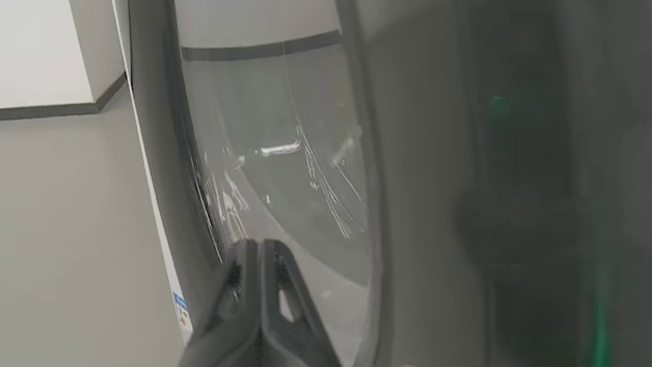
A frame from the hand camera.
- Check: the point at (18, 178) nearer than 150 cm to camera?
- Yes.
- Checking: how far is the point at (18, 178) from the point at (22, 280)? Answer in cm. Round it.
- 45 cm.
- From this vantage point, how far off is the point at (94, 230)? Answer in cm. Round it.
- 96 cm.
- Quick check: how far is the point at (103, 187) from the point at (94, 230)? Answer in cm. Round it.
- 18 cm.
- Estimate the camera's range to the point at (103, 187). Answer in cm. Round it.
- 112 cm.
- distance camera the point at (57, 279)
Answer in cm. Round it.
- 83 cm.
